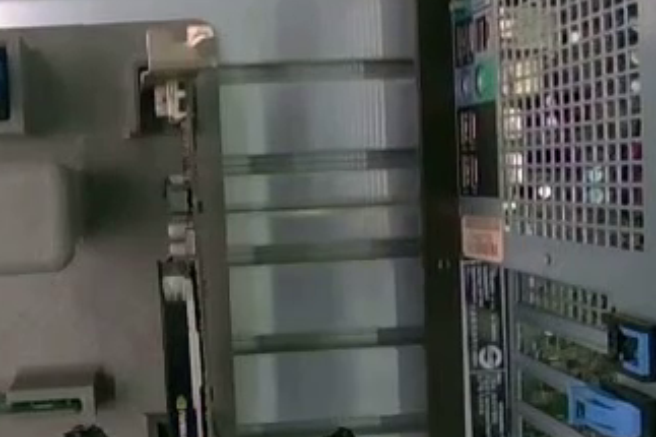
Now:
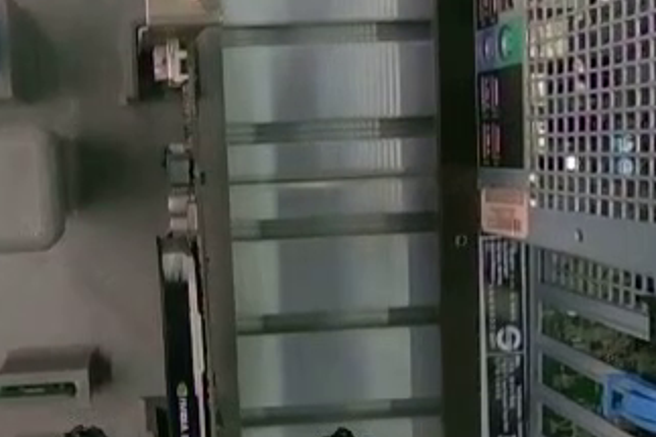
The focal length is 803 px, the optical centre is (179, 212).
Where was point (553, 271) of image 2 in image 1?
[530, 293]
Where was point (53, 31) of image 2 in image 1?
[61, 70]
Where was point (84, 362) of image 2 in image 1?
[89, 379]
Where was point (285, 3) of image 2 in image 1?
[276, 43]
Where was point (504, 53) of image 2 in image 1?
[480, 91]
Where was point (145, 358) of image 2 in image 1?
[146, 375]
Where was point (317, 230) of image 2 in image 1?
[309, 255]
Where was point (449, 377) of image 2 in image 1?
[435, 393]
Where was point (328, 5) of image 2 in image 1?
[317, 44]
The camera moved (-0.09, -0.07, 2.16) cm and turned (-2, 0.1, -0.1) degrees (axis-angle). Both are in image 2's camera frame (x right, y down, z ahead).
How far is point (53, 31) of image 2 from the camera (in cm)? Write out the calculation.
Same point in image 1: (61, 70)
Lens distortion: small
Without the rotation = (61, 70) rotated by (2, -0.1, 0.1) degrees = (59, 41)
Shift in y = 41 - 31 = 10 px
Pixels from centre = 41 - 212 = -171 px
Depth = (focal length · move down - pixels from centre · move ahead) / shift = (803 · (-0.07) - (-171) · 2.16) / 10 = (-56.21 - (-369.36)) / 10 = 313.15 / 10 = 31.3 cm
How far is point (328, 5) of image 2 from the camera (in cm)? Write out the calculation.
Same point in image 1: (317, 44)
Lens distortion: small
Without the rotation = (317, 44) rotated by (2, -0.1, 0.1) degrees = (317, 15)
Shift in x = 317 - 328 = -11 px
Pixels from centre = 317 - 179 = 138 px
Depth = (focal length · move right - pixels from centre · move ahead) / shift = (803 · (-0.09) - 138 · 2.16) / (-11) = (-72.27 - 298.08) / (-11) = -370.35 / (-11) = 33.7 cm
